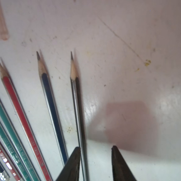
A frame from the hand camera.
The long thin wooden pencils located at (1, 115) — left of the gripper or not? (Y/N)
Y
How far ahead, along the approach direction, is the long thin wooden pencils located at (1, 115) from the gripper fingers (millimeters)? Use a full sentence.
The approach-axis offset between the TCP and the long thin wooden pencils located at (1, 115) is 40 millimeters.
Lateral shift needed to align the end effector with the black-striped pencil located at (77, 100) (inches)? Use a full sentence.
Seen from the wrist camera, the black-striped pencil located at (77, 100) is offset from the fingertips by 0.8 inches left.
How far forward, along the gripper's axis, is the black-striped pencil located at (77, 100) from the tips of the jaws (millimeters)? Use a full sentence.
Depth-wise, along the approach, the black-striped pencil located at (77, 100) lies in front of the fingers by 20 millimeters.
